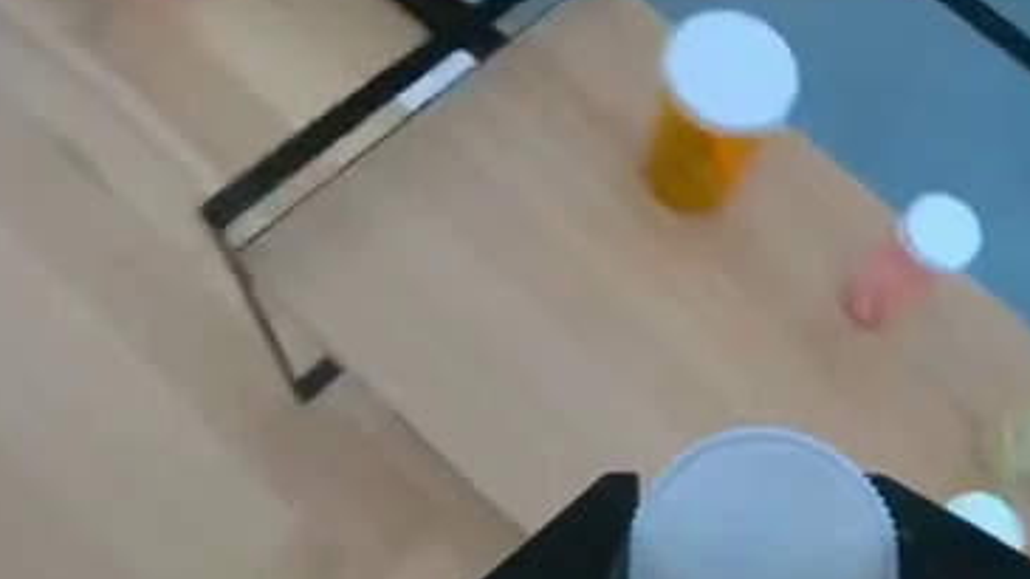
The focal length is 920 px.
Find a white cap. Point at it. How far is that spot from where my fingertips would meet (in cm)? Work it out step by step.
Where the fingertips would meet: pixel (742, 532), depth ≈ 10.9 cm
White cap: pixel (726, 63), depth ≈ 30.8 cm
Forward = object depth − fingertip depth = 30.8 − 10.9 = 19.9 cm
Right of the fingertips ≈ 1.4 cm
Down from the fingertips ≈ -12.4 cm
Total distance = √(forward² + right² + down²) = √(19.9² + 1.4² + (-12.4)²) = 23.5 cm
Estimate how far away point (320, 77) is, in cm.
51.2
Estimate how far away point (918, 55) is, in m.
1.665
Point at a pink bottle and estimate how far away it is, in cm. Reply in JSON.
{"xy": [932, 244], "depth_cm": 30.2}
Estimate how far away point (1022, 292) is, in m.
1.528
